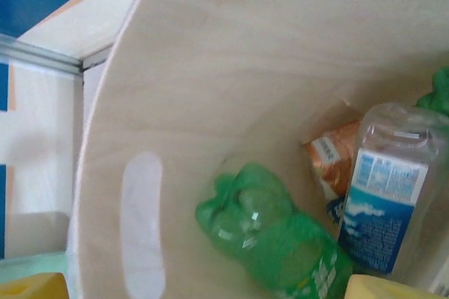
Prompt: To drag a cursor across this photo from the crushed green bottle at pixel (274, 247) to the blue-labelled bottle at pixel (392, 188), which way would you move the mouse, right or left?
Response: right

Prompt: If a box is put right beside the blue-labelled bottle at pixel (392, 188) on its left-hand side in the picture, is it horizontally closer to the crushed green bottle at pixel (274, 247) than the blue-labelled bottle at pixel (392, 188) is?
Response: yes

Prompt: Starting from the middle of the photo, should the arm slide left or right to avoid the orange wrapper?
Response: left

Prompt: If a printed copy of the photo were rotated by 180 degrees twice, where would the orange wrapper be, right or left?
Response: right

